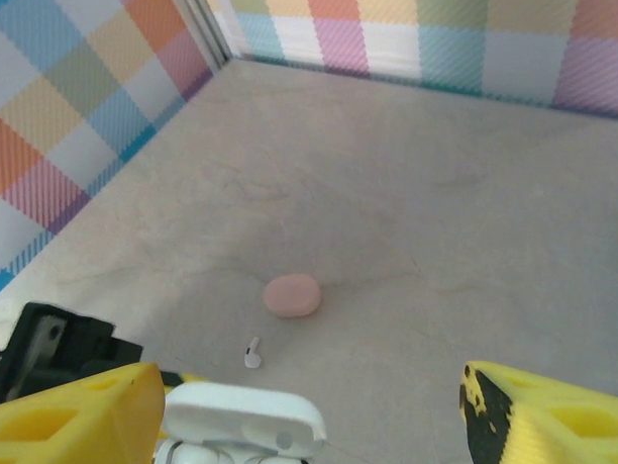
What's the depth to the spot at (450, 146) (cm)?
Approximately 49.1 centimetres.
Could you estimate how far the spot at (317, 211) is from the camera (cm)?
49.3 centimetres, roughly.
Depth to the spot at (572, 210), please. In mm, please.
The spot at (572, 210) sits about 399 millimetres away.
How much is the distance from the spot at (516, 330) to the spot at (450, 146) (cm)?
My estimate is 23.8 centimetres.
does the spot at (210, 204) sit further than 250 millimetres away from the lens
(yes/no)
Yes.
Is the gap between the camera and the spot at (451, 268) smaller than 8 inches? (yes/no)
No.
